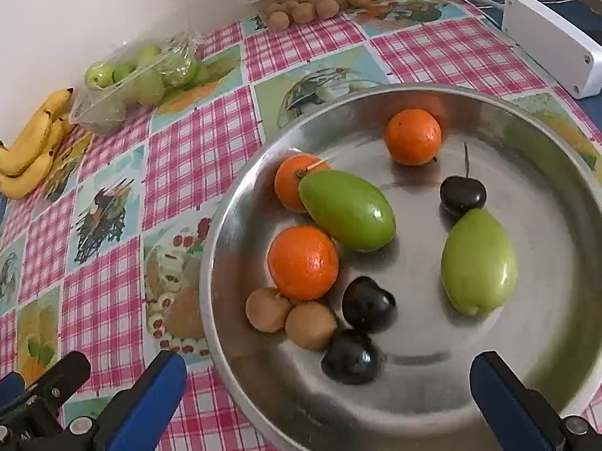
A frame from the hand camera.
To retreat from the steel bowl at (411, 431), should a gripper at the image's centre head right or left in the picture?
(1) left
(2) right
(1) left
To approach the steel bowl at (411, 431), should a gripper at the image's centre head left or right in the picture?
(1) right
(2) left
(1) right
